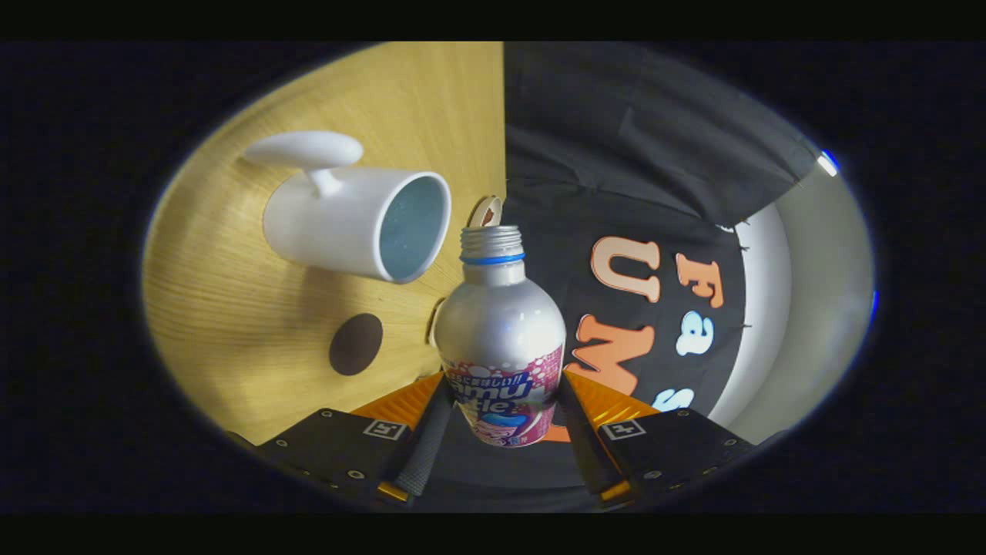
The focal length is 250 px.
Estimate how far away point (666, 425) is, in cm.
6.6
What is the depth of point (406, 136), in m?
0.21
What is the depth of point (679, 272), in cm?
81.1
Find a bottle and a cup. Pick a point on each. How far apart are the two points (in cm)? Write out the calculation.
Bottle: at (498, 321), depth: about 10.1 cm
Cup: at (354, 218), depth: about 9.3 cm
Difference across the image: about 8.0 cm
Depth difference = 10.1 - 9.3 = 0.8 cm
Distance = sqrt(difference across the image^2 + depth difference^2) = sqrt(8.0^2 + 0.8^2) = 8.0 cm
